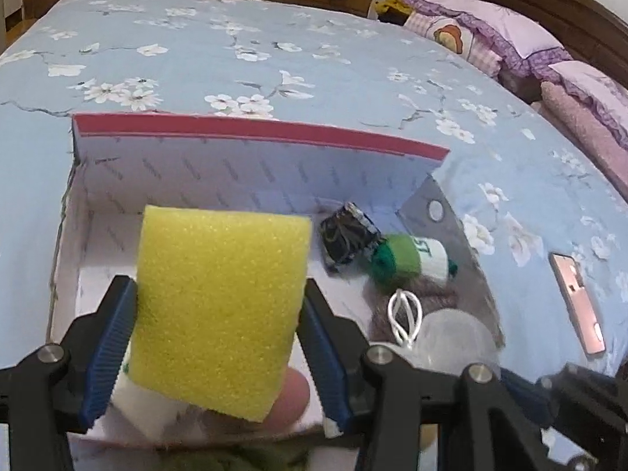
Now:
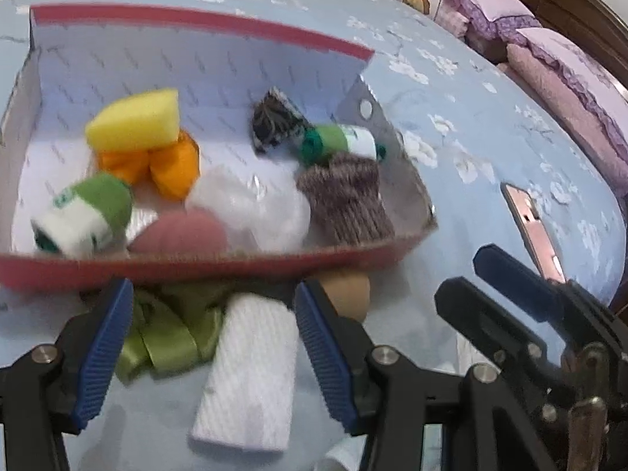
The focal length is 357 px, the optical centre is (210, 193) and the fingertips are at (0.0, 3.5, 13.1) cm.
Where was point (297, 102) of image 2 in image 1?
[369, 211]
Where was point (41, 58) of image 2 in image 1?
[88, 170]
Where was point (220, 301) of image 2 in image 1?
[301, 458]
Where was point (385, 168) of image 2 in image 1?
[453, 277]
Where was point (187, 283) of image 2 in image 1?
[268, 443]
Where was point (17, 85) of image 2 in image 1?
[65, 215]
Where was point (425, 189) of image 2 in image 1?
[494, 304]
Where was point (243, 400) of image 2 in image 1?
out of view
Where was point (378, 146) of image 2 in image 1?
[451, 263]
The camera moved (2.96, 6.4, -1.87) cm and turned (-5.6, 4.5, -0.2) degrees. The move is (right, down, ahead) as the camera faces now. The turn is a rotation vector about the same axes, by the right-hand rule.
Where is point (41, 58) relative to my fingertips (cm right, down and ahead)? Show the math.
Same point in image 1: (88, 170)
Lens distortion: too large to triangulate
Estimated depth ≈ 23.2 cm
Right of the camera ≈ -12.7 cm
Down from the camera ≈ -10.1 cm
From the fingertips = (right, down, depth) − fingertips = (-12.7, -10.1, 23.2) − (0.0, 3.5, 13.1) = (-12.7, -13.6, 10.1) cm
Is that point where the fingertips would close? no
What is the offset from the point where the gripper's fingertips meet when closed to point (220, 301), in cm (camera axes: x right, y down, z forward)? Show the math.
Same point in image 1: (301, 458)
Lens distortion: too large to triangulate
Estimated depth ≈ 17.7 cm
Right of the camera ≈ 0.5 cm
Down from the camera ≈ 5.6 cm
From the fingertips = (right, down, depth) − fingertips = (0.5, 5.6, 17.7) − (0.0, 3.5, 13.1) = (0.5, 2.1, 4.6) cm
Is that point where the fingertips would close? no
